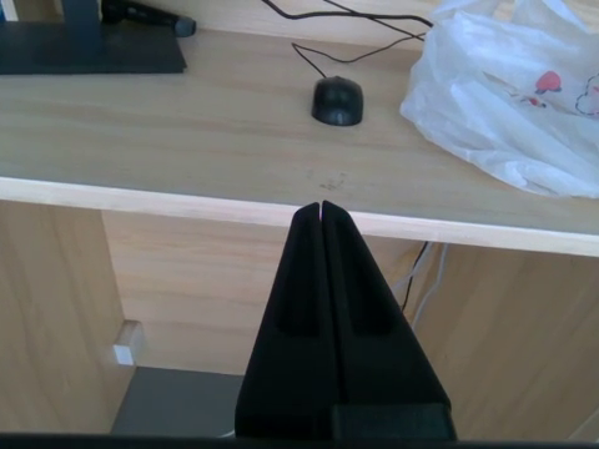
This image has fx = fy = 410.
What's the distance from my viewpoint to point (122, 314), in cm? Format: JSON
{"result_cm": 100.2}

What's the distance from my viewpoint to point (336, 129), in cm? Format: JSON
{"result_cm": 39.1}

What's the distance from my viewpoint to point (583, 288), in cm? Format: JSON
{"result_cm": 48.0}

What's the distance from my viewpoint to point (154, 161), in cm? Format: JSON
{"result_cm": 31.1}

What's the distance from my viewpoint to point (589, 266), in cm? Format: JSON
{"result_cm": 47.6}

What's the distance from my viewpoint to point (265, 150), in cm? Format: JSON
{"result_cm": 34.5}

